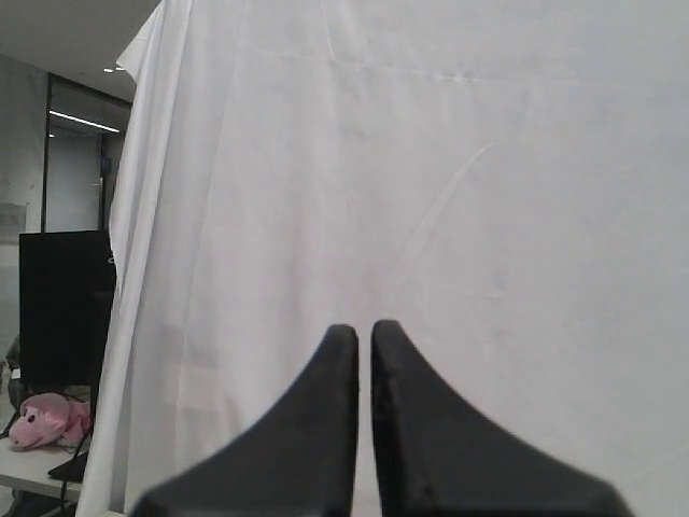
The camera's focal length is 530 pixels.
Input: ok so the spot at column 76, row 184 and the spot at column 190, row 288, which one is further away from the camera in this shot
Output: the spot at column 76, row 184
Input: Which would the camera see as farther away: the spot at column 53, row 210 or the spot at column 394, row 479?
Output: the spot at column 53, row 210
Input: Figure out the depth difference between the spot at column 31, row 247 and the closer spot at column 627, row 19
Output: 2 ft
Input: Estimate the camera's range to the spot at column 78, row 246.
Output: 4 ft
